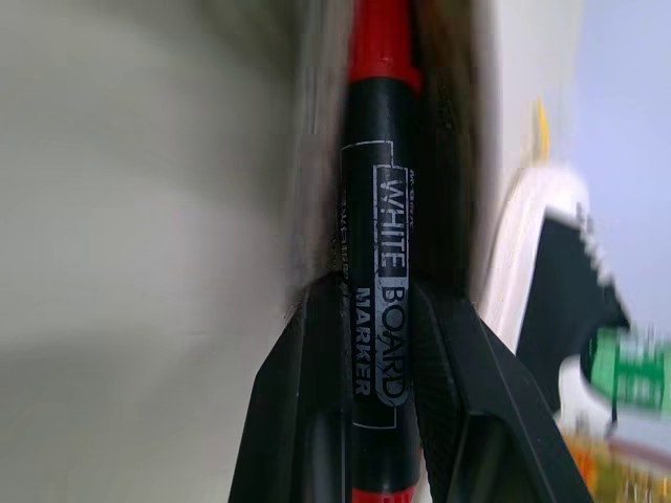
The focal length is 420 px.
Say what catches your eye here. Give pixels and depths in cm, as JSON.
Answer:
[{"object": "red marker", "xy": [380, 262], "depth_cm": 8.8}]

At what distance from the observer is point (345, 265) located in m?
0.093

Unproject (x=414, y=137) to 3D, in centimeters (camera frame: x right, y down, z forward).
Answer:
(1.9, -2.5, 9.1)

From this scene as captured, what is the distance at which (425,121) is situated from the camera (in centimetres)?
9.6

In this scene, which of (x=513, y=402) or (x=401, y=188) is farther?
(x=401, y=188)

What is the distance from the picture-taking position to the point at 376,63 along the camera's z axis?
0.088m

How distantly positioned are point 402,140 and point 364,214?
1.8cm

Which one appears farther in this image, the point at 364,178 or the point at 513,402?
the point at 364,178

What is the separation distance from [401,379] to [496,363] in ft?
0.093

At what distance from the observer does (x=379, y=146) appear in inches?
3.47

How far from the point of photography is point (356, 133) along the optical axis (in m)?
0.090

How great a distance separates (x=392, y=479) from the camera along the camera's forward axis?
9.2cm

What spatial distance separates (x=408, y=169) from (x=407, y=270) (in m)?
0.022

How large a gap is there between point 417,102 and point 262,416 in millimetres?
72

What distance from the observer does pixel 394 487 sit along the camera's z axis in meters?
0.093

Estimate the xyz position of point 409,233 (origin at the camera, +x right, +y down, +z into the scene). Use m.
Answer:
(0.017, -0.004, 0.090)

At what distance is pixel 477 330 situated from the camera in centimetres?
7.2

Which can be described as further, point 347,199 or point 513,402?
point 347,199
